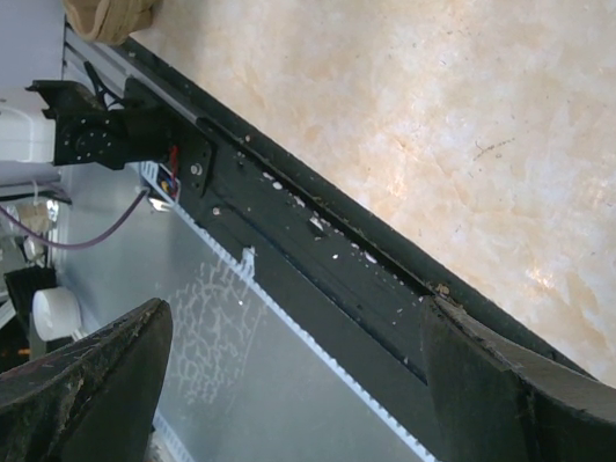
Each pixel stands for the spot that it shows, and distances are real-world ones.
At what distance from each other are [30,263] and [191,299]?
0.597 metres

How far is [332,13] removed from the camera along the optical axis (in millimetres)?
414

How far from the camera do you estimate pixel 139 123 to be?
56.2cm

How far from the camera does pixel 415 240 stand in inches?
15.65

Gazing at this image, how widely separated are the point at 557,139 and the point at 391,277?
0.170m

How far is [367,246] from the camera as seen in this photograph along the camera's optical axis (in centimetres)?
44.1

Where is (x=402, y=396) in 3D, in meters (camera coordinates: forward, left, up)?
(0.428, -0.081, -0.142)

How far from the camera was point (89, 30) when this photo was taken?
1.855 feet

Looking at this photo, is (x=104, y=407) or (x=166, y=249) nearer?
(x=104, y=407)

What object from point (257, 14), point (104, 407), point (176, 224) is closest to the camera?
point (104, 407)

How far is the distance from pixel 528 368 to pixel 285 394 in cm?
48.1

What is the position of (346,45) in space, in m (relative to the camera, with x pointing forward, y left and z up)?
(0.410, -0.032, 0.151)

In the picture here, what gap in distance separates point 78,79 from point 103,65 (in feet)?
0.297

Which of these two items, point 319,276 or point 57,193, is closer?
point 319,276

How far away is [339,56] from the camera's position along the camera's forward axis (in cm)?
41.6

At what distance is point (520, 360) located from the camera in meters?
0.096

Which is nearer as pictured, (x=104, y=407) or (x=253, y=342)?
(x=104, y=407)

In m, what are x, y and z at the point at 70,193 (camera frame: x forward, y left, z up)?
(0.871, 0.415, 0.064)

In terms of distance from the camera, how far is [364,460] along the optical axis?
475 mm

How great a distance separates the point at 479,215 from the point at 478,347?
0.270 m

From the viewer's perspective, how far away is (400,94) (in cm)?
38.3

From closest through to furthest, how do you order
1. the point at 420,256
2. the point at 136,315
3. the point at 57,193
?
the point at 136,315
the point at 420,256
the point at 57,193

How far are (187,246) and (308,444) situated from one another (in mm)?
276
